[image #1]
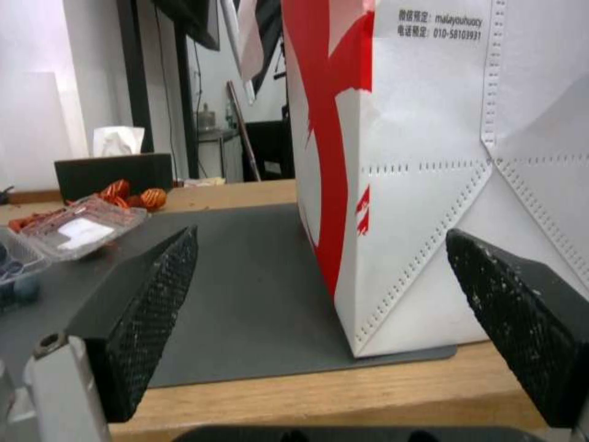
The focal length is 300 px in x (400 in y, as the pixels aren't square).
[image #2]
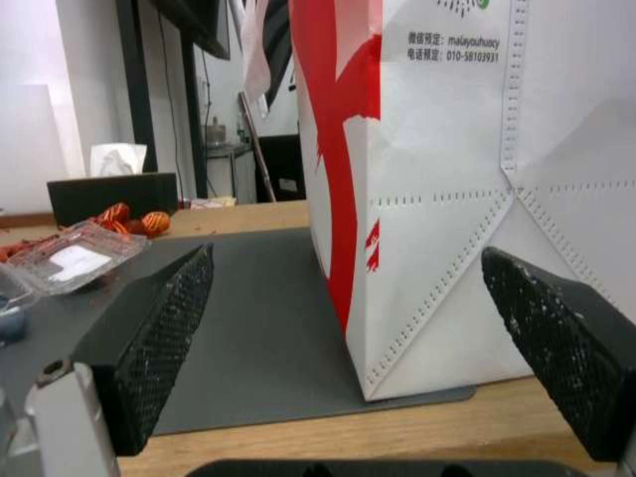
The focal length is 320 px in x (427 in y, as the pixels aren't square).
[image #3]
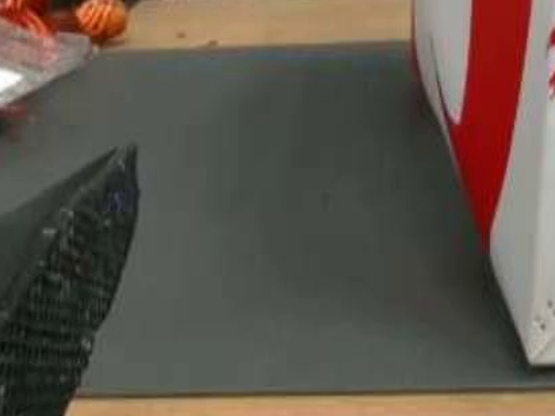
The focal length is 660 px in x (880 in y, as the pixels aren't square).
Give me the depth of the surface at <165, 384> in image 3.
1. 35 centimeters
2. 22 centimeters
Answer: 2. 22 centimeters
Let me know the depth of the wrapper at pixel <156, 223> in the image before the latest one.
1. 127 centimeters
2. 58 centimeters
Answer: 2. 58 centimeters
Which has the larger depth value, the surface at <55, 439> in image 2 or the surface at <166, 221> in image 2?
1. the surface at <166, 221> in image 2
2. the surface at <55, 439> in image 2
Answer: 1. the surface at <166, 221> in image 2
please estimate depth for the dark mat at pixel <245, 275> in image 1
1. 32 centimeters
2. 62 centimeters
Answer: 1. 32 centimeters
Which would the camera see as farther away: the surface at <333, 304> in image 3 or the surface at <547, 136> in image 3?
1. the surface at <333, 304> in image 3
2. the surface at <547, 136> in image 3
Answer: 1. the surface at <333, 304> in image 3
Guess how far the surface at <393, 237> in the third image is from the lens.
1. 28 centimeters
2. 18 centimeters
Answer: 1. 28 centimeters
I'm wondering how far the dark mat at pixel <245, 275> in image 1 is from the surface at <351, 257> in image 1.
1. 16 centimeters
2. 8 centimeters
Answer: 1. 16 centimeters
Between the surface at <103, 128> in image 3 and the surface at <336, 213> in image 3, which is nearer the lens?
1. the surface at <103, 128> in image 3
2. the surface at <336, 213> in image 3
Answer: 2. the surface at <336, 213> in image 3
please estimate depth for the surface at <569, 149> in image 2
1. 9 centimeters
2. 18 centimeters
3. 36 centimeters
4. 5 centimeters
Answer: 2. 18 centimeters
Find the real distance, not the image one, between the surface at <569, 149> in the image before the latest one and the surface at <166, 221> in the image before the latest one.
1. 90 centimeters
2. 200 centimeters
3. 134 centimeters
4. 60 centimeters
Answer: 4. 60 centimeters
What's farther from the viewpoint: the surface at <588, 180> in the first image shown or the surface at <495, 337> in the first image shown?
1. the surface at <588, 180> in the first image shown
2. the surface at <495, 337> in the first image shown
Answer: 1. the surface at <588, 180> in the first image shown
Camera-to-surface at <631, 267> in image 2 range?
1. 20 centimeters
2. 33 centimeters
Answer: 1. 20 centimeters
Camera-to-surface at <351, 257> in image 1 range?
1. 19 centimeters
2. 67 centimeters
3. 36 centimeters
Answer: 1. 19 centimeters
